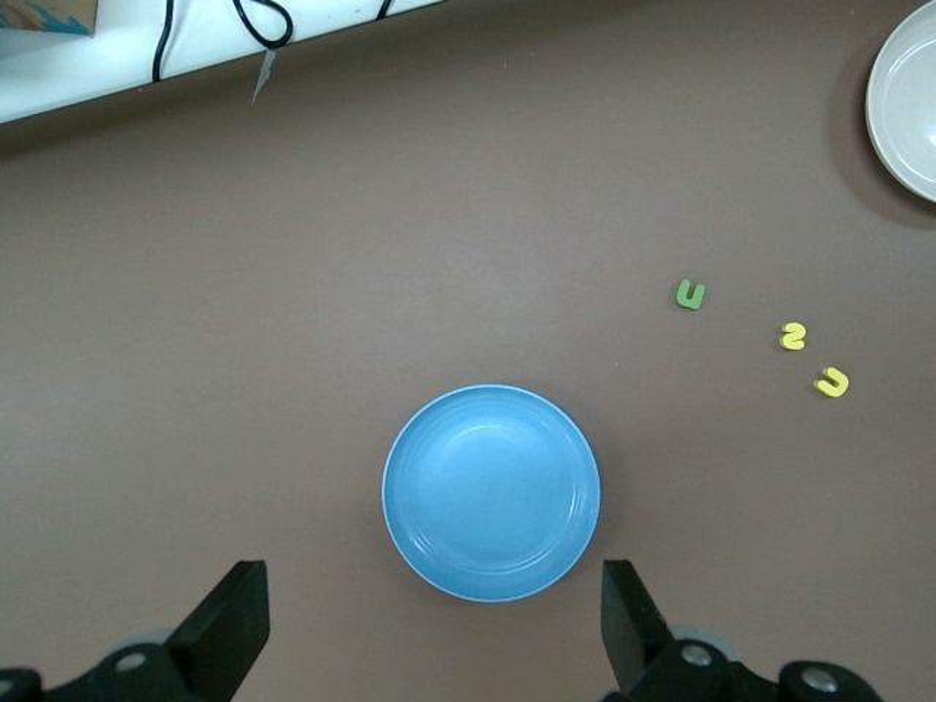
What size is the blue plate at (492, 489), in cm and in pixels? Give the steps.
True span ≈ 19.9 cm
Edges: (491, 385), (491, 601)
Apparent span = 601 - 385 = 216 px
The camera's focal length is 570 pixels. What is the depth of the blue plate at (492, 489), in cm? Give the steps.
Distance from the camera = focal length × true span / apparent span = 570 × 19.9 / 216 = 52.5 cm
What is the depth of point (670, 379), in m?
0.532
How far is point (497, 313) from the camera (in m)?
0.540
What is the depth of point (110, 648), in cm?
55.1
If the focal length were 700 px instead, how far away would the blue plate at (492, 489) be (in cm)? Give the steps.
Distance from the camera = focal length × true span / apparent span = 700 × 19.9 / 216 = 64.5 cm
